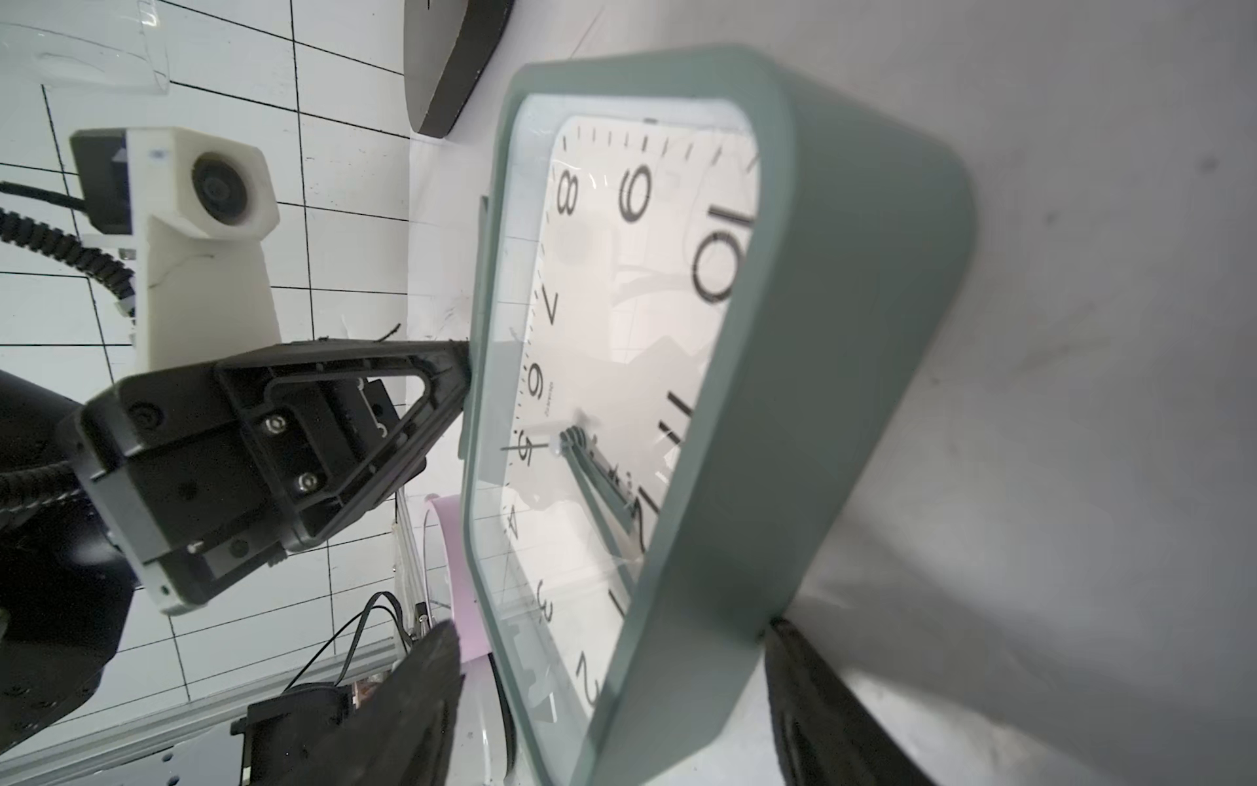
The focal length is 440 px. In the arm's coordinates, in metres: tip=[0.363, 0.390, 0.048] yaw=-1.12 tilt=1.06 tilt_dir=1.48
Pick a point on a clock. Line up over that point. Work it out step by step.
Clock: at (727, 233)
Going straight down, the gripper lands at: (715, 607)
Error right in the image ≈ 0.031 m
Error up in the image ≈ 0.074 m
Image right, in the arm's axes = (cos(yaw), sin(yaw)) = (cos(-1.12), sin(-1.12)) = (0.436, -0.900)
Image up, in the arm's axes = (-sin(yaw), cos(yaw)) = (0.900, 0.436)
Move = error right × image right + error up × image up = 0.031 × (0.436, -0.900) + 0.074 × (0.900, 0.436) = (0.080, 0.004) m
Target = tip + move = (0.363, 0.390) + (0.080, 0.004) = (0.443, 0.394) m
Distance to move = √(0.080² + 0.004²) = 0.080 m
Lined up to begin with (within 0.02 m)? 0.080 ≥ 0.02, so no
